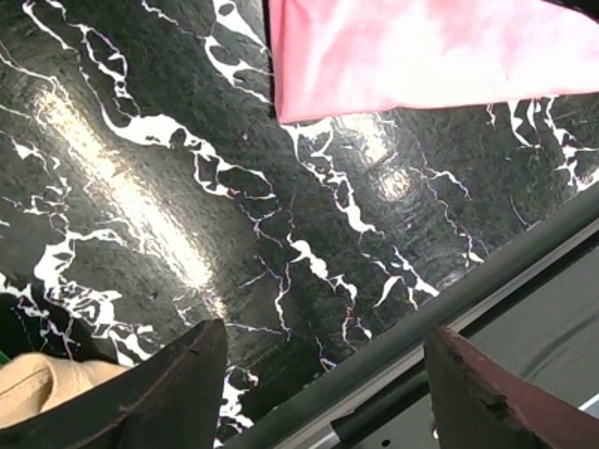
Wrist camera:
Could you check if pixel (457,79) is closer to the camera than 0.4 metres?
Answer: yes
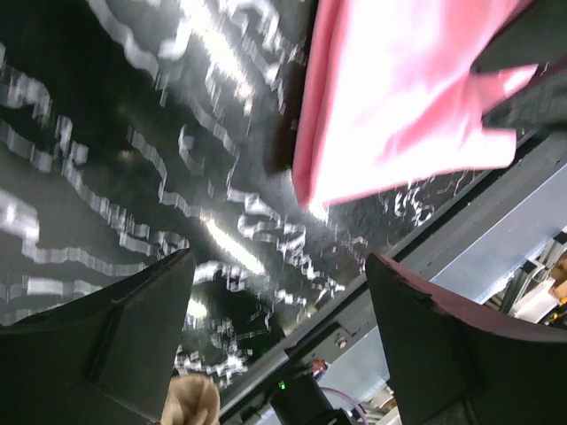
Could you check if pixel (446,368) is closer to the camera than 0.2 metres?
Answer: yes
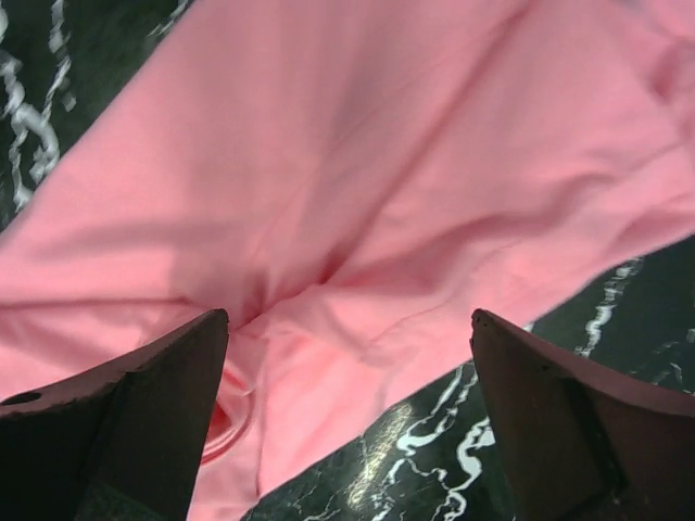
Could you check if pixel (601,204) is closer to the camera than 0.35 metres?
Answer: yes
